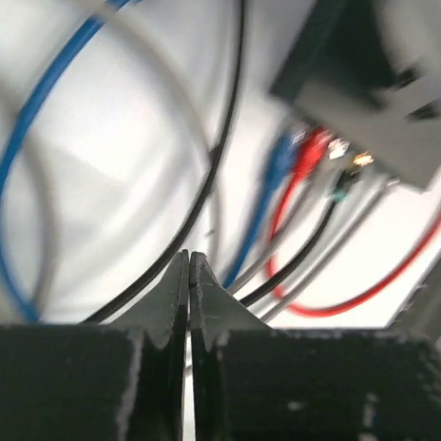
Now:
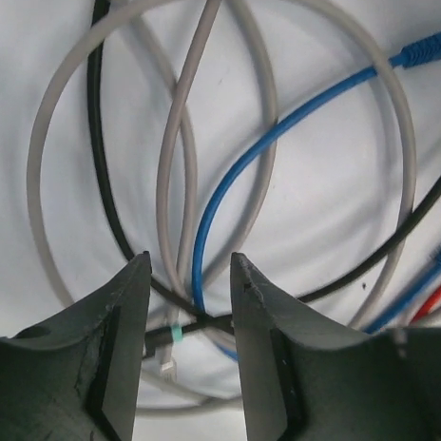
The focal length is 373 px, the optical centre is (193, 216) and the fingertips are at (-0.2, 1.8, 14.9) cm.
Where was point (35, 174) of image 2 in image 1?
out of view
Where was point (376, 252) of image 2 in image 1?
[202, 198]
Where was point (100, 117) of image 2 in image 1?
out of view
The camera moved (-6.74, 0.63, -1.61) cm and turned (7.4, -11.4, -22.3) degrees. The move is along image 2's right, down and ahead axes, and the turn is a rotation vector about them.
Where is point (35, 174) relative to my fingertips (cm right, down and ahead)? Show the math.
Match in image 1: out of view, so can't triangulate
Depth by eye ≈ 18.9 cm
Right of the camera = (x − centre x) × depth ÷ focal length = (35 − 193) × 18.9 ÷ 373 = -8.0 cm
Down from the camera = (y − centre y) × depth ÷ focal length = (174 − 216) × 18.9 ÷ 373 = -2.1 cm
From the fingertips = (right, down, depth) − fingertips = (-8.0, -2.1, 18.9) − (-0.2, 1.8, 14.9) = (-7.8, -3.9, 4.0) cm
If I closed now, would that point be between the fingertips? no
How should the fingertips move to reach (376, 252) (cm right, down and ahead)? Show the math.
Match in image 1: (202, 198)
Lens distortion: small
With the camera's turn undone = (202, 198) rotated by (-7.4, 11.4, 22.3) degrees = (273, 265)
Shift in x = 273 − 376 = -103 px
Pixels from centre = 273 − 193 = 80 px
Depth = (focal length × move right − pixels from centre × move ahead) ÷ shift = (373 × (-6.74) − 80 × (-1.61)) ÷ (-103) = (-2514.02 − (-128.8)) ÷ (-103) = -2385.22 ÷ (-103) = 23.2 cm
Right of the camera ≈ 11.5 cm
Down from the camera ≈ 2.2 cm
From the fingertips = (right, down, depth) − fingertips = (11.5, 2.2, 23.2) − (-0.2, 1.8, 14.9) = (11.7, 0.4, 8.3) cm
If I closed now, would that point be between the fingertips? no
